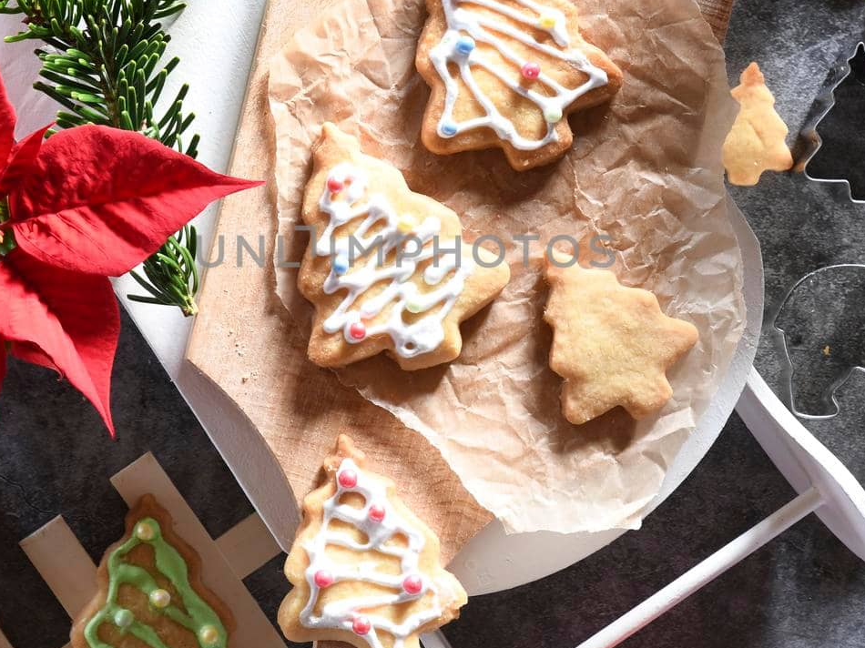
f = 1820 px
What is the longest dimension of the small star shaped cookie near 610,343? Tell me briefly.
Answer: Estimated 5.6cm.
